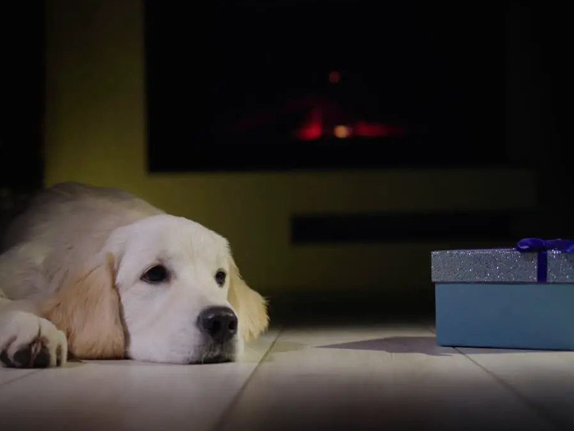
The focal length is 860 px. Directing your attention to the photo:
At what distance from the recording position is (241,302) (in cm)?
251

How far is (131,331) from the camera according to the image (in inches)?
86.7

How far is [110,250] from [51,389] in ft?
2.21

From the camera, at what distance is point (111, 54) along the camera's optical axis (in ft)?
20.1

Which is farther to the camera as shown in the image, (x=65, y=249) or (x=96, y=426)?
(x=65, y=249)

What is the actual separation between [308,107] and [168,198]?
4.23 ft

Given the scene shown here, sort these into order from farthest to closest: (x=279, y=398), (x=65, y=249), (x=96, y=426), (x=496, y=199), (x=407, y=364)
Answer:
(x=496, y=199) → (x=65, y=249) → (x=407, y=364) → (x=279, y=398) → (x=96, y=426)

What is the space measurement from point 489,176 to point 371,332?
332 cm

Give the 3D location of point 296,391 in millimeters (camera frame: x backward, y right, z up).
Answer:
(-1639, 19, -336)

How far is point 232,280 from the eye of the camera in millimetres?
2476

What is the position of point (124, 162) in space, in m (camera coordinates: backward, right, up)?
(-6.09, -1.16, 0.38)

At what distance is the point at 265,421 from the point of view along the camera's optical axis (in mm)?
1344

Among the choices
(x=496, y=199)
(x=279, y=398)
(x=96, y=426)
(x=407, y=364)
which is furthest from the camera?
(x=496, y=199)

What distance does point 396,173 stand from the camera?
5.92 metres

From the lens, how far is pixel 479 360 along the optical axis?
2053mm

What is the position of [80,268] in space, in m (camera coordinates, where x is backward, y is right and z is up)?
(-2.28, -0.55, -0.14)

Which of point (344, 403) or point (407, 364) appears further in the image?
point (407, 364)

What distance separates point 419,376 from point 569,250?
0.62m

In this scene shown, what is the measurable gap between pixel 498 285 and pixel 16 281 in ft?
4.42

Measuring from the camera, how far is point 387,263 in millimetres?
5992

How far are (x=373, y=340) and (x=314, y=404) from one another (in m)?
1.09

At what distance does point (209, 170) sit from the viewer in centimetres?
612

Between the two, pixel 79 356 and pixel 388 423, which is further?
pixel 79 356
